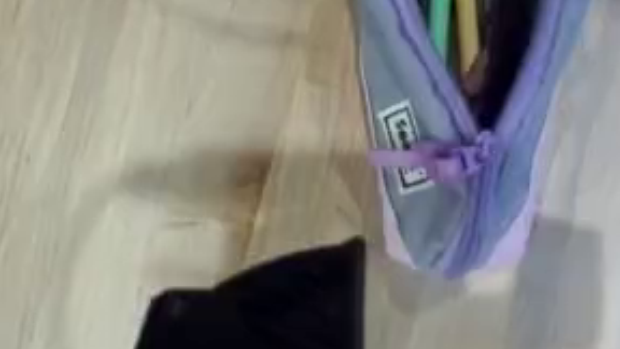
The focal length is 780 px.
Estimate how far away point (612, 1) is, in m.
0.41
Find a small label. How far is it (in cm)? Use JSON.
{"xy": [397, 117], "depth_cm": 33.8}
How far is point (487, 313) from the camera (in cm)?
40.4
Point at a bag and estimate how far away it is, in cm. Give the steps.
Location: (457, 162)
Edges: (359, 37), (574, 42)
Span in pixels = sqrt((574 - 359)^2 + (42 - 37)^2) = 215 px
Real span ≈ 9.3 cm
Depth = focal length * real span / span in pixels = 780 * 9.3 / 215 = 33.7 cm
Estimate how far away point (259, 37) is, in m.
0.40
